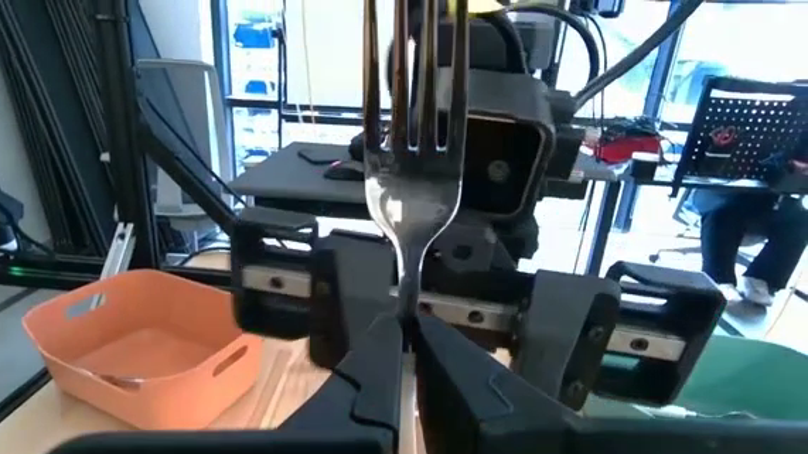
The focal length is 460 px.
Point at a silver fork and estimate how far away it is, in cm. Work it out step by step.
Pixel: (413, 174)
Endpoints: (365, 160), (463, 160)
Span in pixels = 463 − 365 = 98 px
Physical span ≈ 2.4 cm
Depth = focal length × physical span / span in pixels = 460 × 2.4 / 98 = 11.3 cm
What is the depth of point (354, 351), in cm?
8.2
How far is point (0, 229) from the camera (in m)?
0.645
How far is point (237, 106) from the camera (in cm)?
343.3
